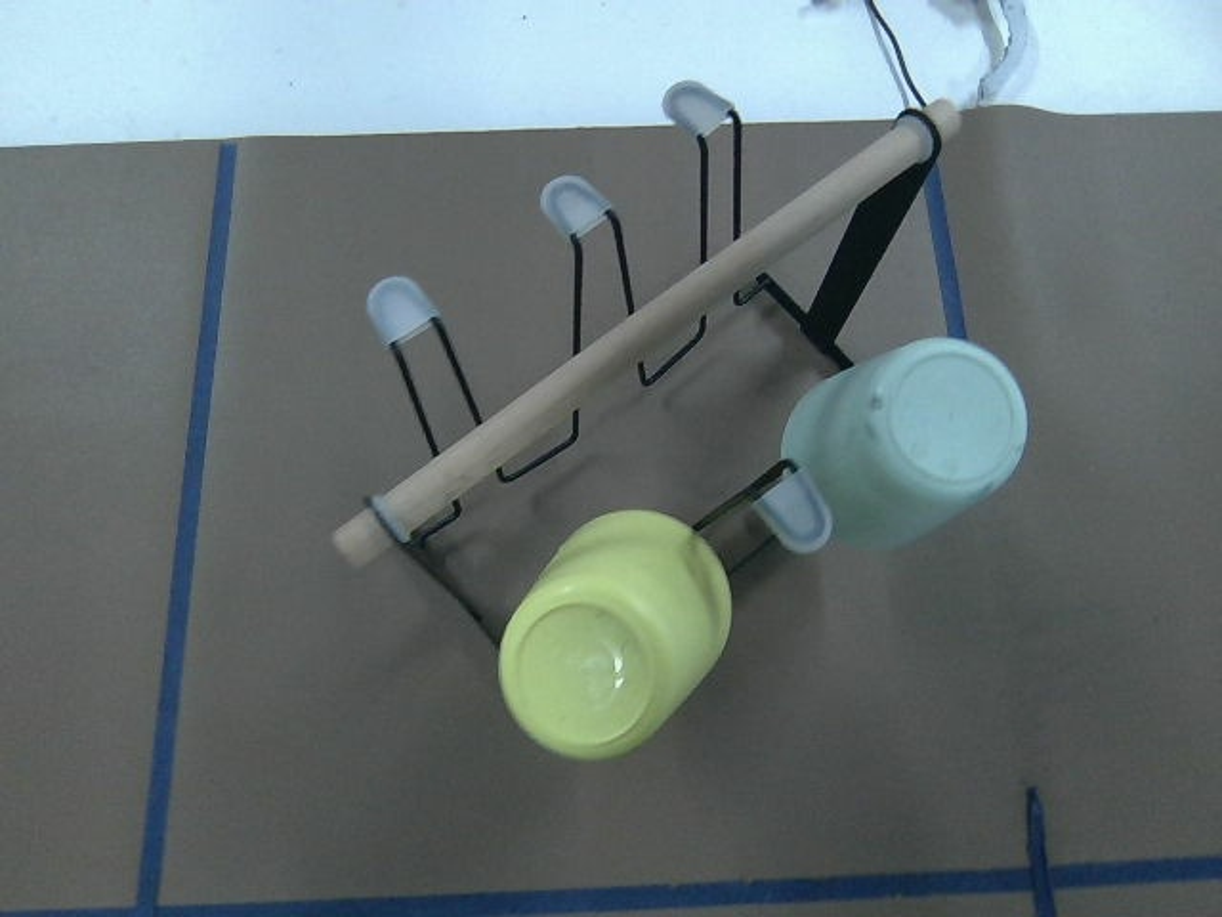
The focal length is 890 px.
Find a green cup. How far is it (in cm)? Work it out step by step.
Location: (617, 631)
Edge pixels: (541, 577), (687, 694)
Apparent size = √((687 − 541)² + (694 − 577)²) = 187 px
True size ≈ 5.9 cm
Depth = focal length × true size / apparent size = 890 × 5.9 / 187 = 28.1 cm
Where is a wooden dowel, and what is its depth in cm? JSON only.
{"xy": [545, 405], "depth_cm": 28.0}
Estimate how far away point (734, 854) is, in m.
0.404
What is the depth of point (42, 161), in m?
0.500
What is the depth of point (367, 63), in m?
0.650
